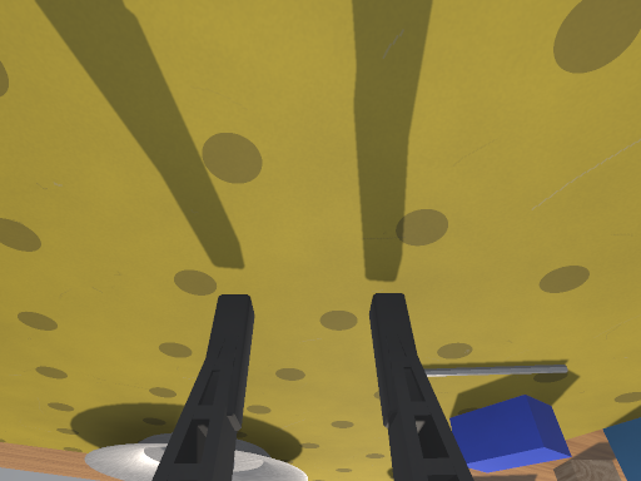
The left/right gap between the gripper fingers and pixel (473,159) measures 3.7 cm right.
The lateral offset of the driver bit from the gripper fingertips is 7.6 cm right.
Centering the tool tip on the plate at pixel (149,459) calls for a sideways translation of 12.4 cm left.
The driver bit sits 14.9 cm from the camera.
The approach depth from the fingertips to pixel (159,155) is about 1.0 cm.
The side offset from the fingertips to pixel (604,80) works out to 5.5 cm right.
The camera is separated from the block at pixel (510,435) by 16.8 cm.
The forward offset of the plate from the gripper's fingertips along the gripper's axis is 0.6 cm.
